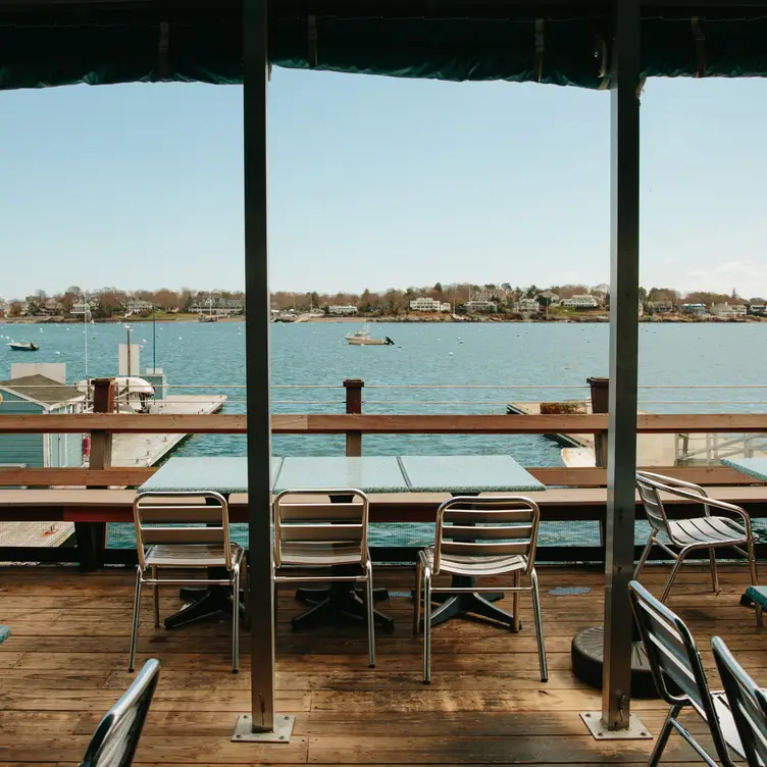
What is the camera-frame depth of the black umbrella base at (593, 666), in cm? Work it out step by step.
Opposite edges: (573, 637), (658, 697)
Actual size across the line of sight ≈ 38.6 cm
Apparent size = √((658 − 573)² + (697 − 637)²) = 104 px
Focal length ≈ 710 px
Distance from the camera = focal length × actual size ÷ apparent size = 710 × 38.6 ÷ 104 = 263.5 cm
